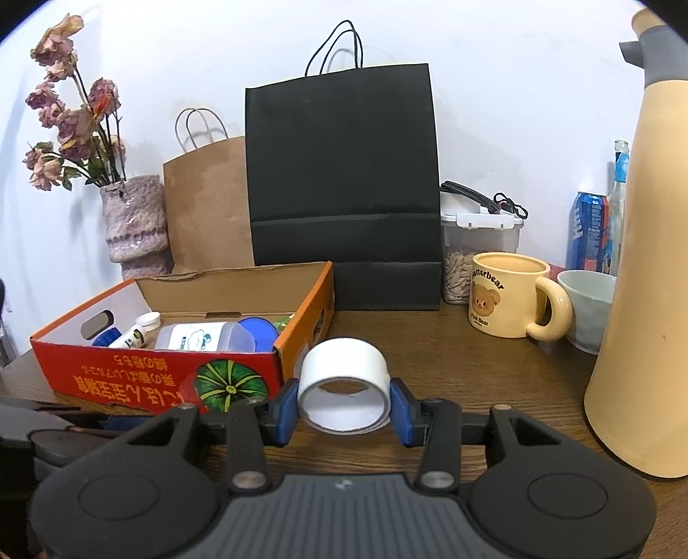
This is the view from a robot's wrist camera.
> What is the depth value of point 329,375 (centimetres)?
Roughly 12.5 centimetres.
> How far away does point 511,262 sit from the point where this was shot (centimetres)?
Estimated at 36.8 centimetres.
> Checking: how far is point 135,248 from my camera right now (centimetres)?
Point 135,248 sits about 47.7 centimetres away.
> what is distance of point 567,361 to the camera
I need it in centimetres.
About 27.0 centimetres from the camera.
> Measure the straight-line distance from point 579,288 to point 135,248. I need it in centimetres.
Just about 69.1 centimetres.
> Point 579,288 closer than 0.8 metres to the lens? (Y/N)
Y
